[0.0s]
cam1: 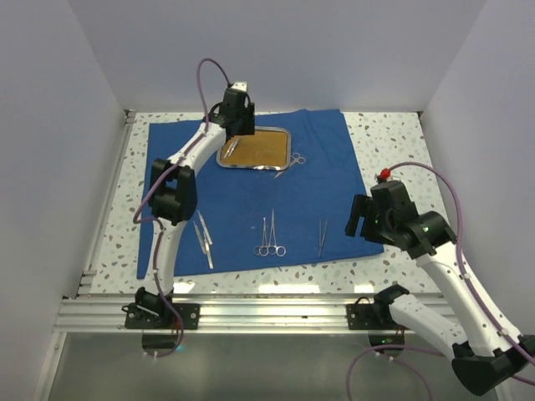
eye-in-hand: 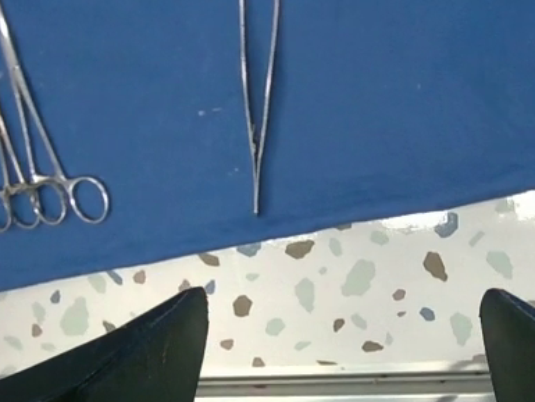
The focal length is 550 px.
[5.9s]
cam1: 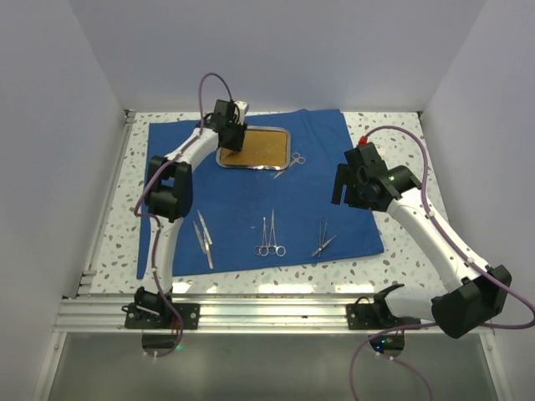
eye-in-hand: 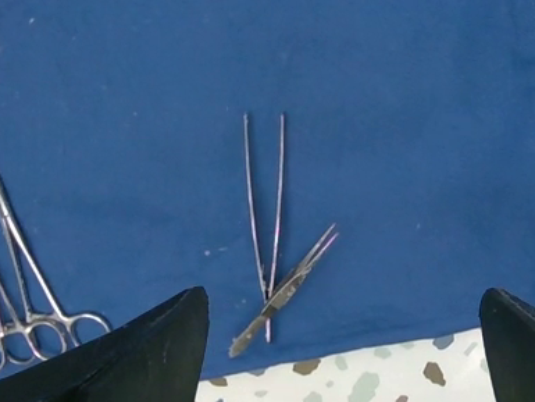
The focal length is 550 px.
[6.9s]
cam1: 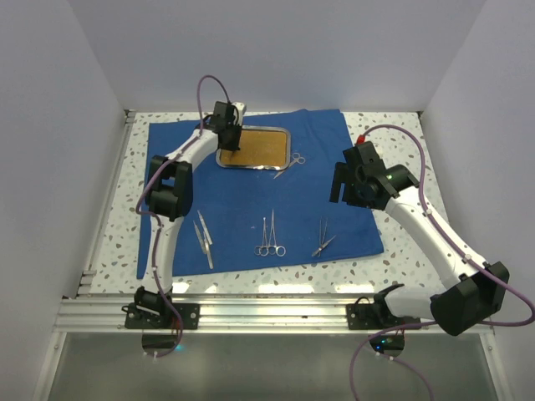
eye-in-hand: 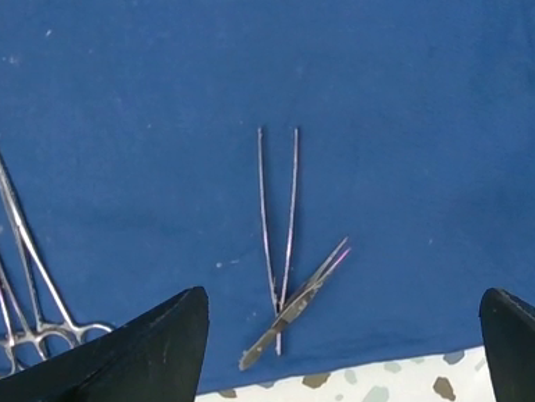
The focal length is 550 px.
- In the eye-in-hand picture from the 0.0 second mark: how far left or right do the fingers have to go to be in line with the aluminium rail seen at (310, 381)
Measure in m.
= 0.024 left
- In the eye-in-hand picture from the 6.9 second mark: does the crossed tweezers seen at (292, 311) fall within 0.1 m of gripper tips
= No
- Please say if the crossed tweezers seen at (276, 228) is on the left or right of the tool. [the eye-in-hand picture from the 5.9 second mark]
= left
